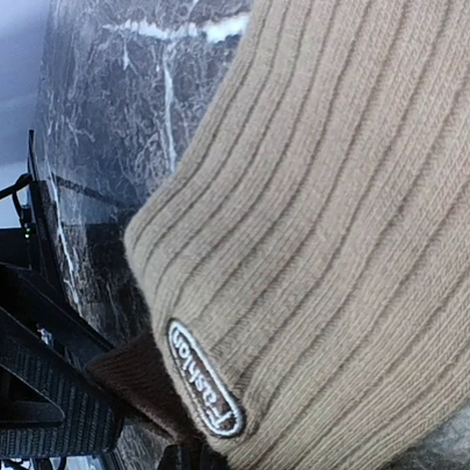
Does a leftward nudge carry the tan sock near (356, 241) toward the centre or away from the centre of the image?
Toward the centre
Suppose the planner flips the frame vertically. Which side, right or left, holds the tan sock near (356, 241)?
Right
